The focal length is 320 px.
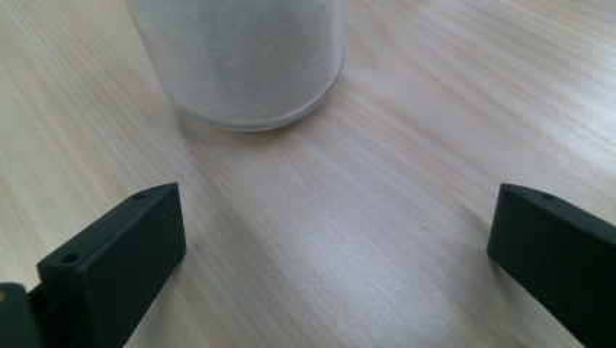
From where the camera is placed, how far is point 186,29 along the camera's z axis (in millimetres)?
91

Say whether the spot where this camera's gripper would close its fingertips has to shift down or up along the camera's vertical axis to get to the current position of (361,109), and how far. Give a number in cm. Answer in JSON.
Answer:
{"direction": "up", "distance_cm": 3.8}

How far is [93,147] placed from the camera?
0.443 feet

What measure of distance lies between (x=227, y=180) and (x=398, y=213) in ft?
0.227

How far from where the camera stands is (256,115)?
0.123 metres

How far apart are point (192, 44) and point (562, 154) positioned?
152 mm

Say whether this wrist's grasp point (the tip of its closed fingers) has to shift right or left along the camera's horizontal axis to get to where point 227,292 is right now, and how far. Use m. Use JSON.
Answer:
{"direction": "left", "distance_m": 0.036}

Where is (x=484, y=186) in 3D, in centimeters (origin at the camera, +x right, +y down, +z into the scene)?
(7.2, 0.5, 12.7)

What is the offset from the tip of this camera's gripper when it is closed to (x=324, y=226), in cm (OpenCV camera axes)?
(-0.2, 1.1, 0.7)

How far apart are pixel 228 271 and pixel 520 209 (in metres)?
0.092

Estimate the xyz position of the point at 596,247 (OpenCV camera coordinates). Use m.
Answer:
(0.058, 0.014, 0.062)

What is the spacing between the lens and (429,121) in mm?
142

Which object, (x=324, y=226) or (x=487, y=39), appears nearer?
(x=324, y=226)

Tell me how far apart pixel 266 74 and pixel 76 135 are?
9.4 cm

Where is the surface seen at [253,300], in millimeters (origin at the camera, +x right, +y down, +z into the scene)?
(-18, 43, 106)

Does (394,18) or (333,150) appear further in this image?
(394,18)

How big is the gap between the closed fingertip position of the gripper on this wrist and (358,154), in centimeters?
3.0

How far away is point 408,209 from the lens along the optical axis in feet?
0.401

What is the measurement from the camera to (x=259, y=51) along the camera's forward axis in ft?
0.328

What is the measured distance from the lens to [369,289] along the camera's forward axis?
0.356 ft

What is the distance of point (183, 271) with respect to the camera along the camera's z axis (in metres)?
0.108

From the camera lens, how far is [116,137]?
138 millimetres

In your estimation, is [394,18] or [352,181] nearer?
[352,181]

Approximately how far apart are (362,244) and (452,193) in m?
0.043
